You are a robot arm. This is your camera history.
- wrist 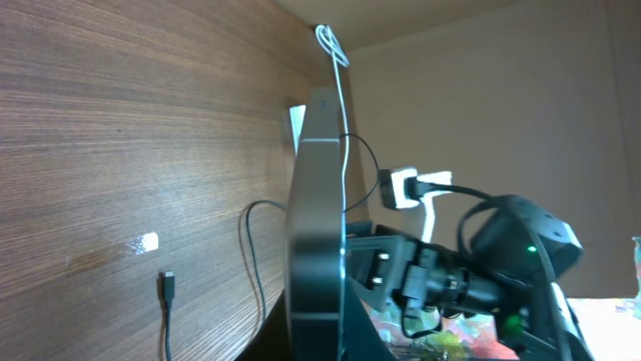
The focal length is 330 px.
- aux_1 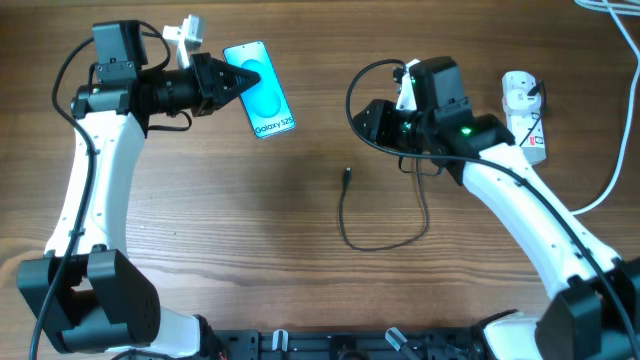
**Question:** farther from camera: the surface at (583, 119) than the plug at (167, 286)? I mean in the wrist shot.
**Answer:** yes

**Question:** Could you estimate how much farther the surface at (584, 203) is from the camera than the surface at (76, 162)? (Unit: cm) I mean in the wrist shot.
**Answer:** roughly 51.4 cm

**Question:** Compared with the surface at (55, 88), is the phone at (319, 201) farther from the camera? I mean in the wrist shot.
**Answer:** no

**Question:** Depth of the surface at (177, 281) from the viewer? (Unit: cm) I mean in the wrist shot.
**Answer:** roughly 36.7 cm

